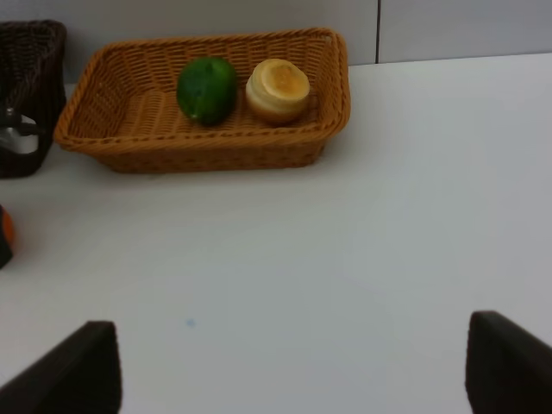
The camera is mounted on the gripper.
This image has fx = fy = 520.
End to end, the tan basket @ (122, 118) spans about 29.2 centimeters.
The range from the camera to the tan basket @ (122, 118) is 62.0 centimeters.
